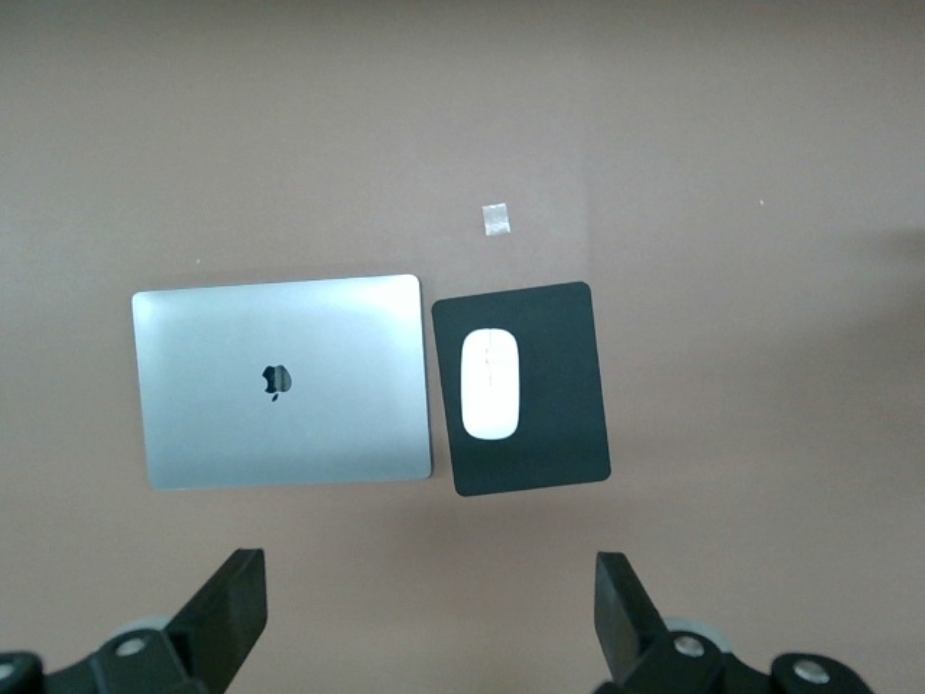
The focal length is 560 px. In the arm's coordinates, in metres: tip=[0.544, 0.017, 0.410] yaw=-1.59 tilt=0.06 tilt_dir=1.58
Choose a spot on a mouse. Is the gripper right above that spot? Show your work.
Mouse: at (489, 369)
Going straight down, the gripper lands at: (481, 378)
Offset right in the image ≈ 0.008 m
Offset up in the image ≈ 0.009 m
Image right, in the arm's axes = (cos(yaw), sin(yaw)) = (cos(-1.59), sin(-1.59)) = (-0.019, -1.000)
Image up, in the arm's axes = (-sin(yaw), cos(yaw)) = (1.000, -0.019)
Move = offset right × image right + offset up × image up = 0.008 × (-0.019, -1.000) + 0.009 × (1.000, -0.019) = (0.009, -0.008) m
Target = tip + move = (0.544, 0.017) + (0.009, -0.008) = (0.553, 0.009) m
Distance to move = √(0.009² + (-0.008)²) = 0.012 m
Lined up (within 0.02 m)? 0.012 < 0.02, so yes
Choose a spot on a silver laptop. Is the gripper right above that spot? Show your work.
Silver laptop: at (286, 382)
Going straight down, the gripper lands at: (481, 378)
Offset right in the image ≈ -0.200 m
Offset up in the image ≈ -0.001 m
Image right, in the arm's axes = (cos(yaw), sin(yaw)) = (cos(-1.59), sin(-1.59)) = (-0.019, -1.000)
Image up, in the arm's axes = (-sin(yaw), cos(yaw)) = (1.000, -0.019)
Move = offset right × image right + offset up × image up = -0.200 × (-0.019, -1.000) + (-0.001) × (1.000, -0.019) = (0.003, 0.200) m
Target = tip + move = (0.544, 0.017) + (0.003, 0.200) = (0.547, 0.217) m
Distance to move = √(0.003² + 0.200²) = 0.200 m
Lined up (within 0.02 m)? 0.200 ≥ 0.02, so no
